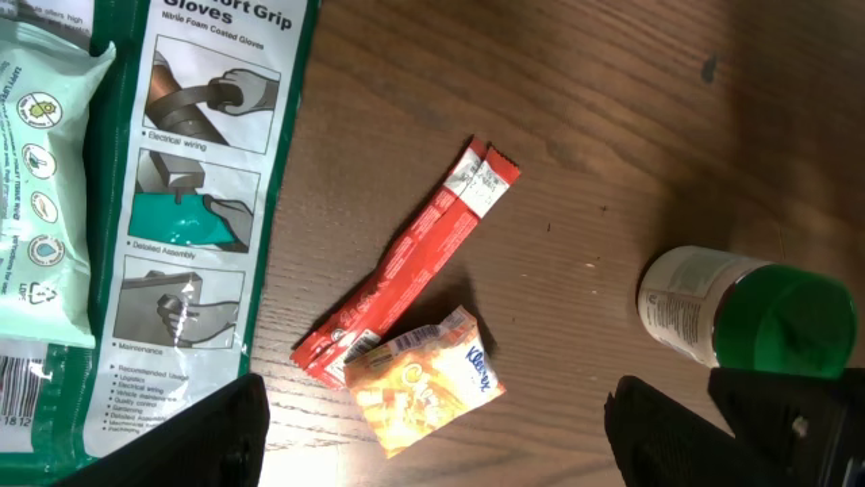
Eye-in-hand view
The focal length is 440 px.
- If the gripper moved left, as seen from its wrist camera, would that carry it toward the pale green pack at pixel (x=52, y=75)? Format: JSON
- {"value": "yes"}
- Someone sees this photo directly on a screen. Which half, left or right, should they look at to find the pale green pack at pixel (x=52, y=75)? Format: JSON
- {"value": "left"}
